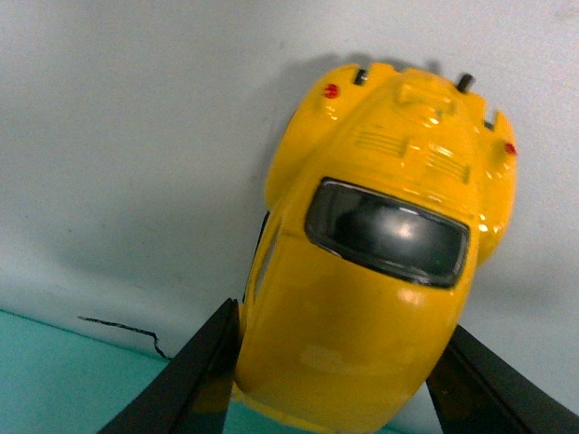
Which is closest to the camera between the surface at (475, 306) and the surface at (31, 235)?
surface at (475, 306)

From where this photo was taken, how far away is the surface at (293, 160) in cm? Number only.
6.7

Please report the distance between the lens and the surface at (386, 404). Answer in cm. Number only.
6.9

